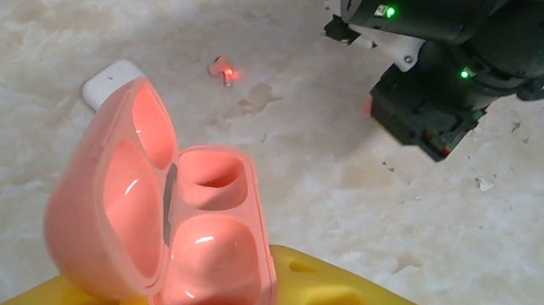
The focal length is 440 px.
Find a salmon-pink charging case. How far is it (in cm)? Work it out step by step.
Location: (153, 220)
Endpoints: (70, 160), (273, 270)
Size in pixels = sqrt((273 - 70)^2 + (270 - 160)^2) = 231 px
Actual size: about 3.9 cm
Depth = focal length * actual size / size in pixels = 440 * 3.9 / 231 = 7.4 cm
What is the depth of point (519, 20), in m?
0.206
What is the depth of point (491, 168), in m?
0.392
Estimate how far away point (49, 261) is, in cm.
34.6
